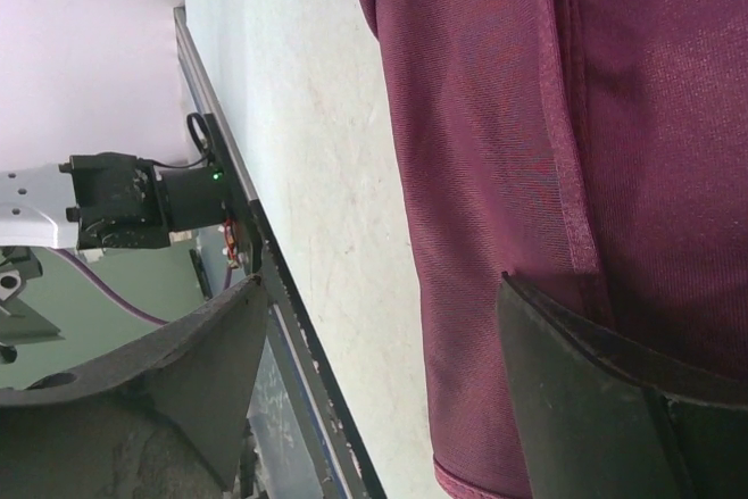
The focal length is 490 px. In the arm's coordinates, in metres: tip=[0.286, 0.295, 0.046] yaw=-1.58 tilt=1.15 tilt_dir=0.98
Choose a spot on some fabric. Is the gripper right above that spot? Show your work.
Fabric: pixel (625, 89)
Going straight down, the gripper lands at: (447, 265)
Gap right in the image ≈ 0.047 m
Gap up in the image ≈ 0.059 m
Image right, in the arm's axes = (cos(yaw), sin(yaw)) = (cos(-1.58), sin(-1.58)) = (-0.009, -1.000)
Image up, in the arm's axes = (-sin(yaw), cos(yaw)) = (1.000, -0.009)
Move = gap right × image right + gap up × image up = 0.047 × (-0.009, -1.000) + 0.059 × (1.000, -0.009) = (0.059, -0.048) m
New position = tip + move = (0.286, 0.295) + (0.059, -0.048) = (0.345, 0.247) m
Length of the move = √(0.059² + (-0.048)²) = 0.076 m
Lined up (within 0.02 m)? 0.076 ≥ 0.02, so no
